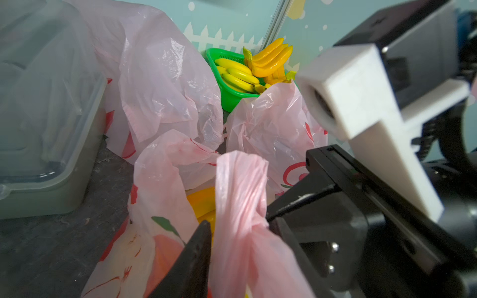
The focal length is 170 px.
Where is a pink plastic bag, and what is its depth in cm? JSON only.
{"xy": [262, 120], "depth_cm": 36.4}
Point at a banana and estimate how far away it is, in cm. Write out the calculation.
Location: (227, 63)
Edge pixels: (215, 60), (250, 70)
Size in the image = √((250 - 215)² + (70 - 60)²) = 36 px
Physical size ≈ 13.3 cm
Distance = focal length · physical size / size in the image = 170 · 13.3 / 36 = 62.8 cm
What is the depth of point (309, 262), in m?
0.062
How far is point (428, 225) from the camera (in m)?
0.067
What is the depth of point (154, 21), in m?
0.262
